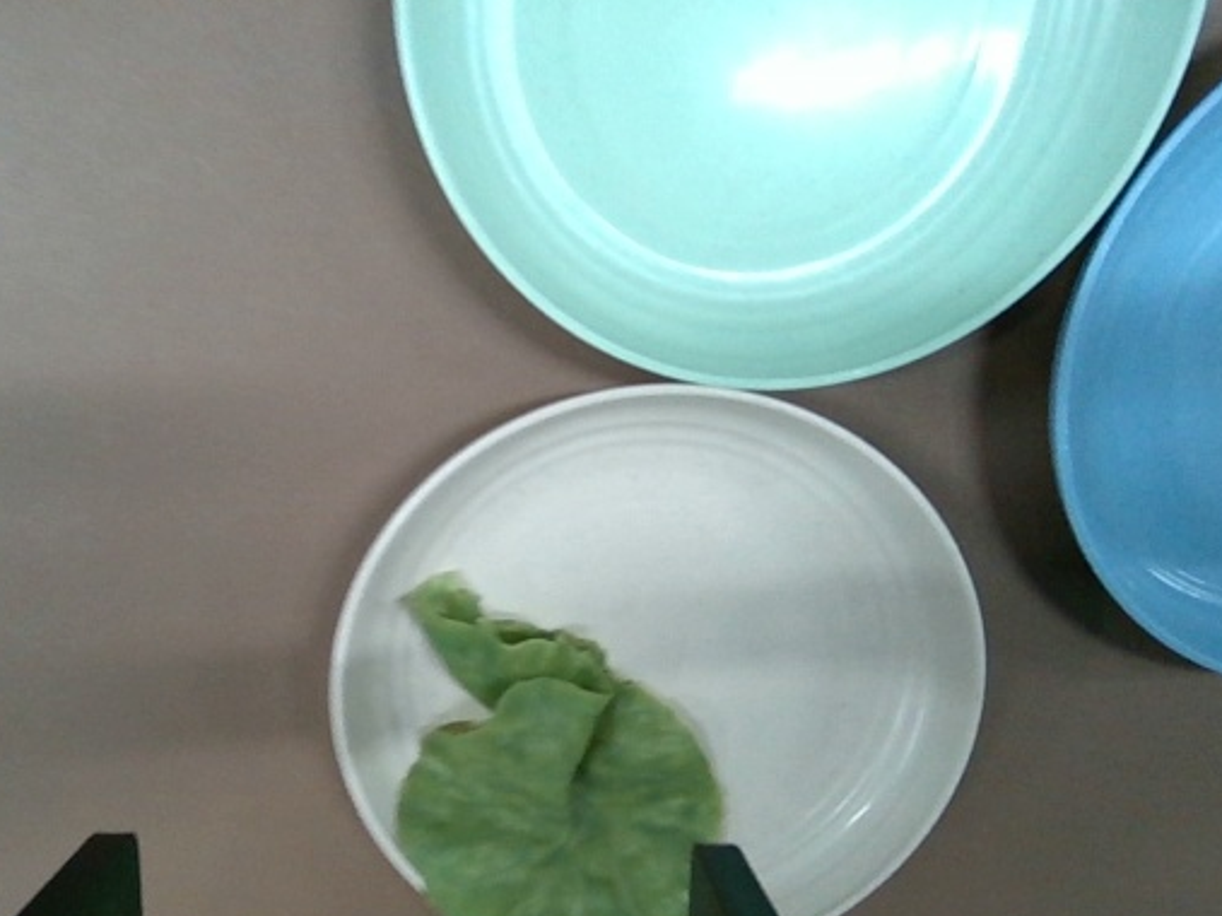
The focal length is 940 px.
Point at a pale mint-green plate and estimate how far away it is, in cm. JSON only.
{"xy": [782, 167], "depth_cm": 25.7}
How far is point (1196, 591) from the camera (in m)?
0.28
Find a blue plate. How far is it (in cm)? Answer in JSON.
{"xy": [1146, 384], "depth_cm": 27.2}
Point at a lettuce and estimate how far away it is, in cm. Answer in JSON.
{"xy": [555, 813], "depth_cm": 30.6}
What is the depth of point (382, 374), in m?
0.28
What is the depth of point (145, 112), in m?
0.26
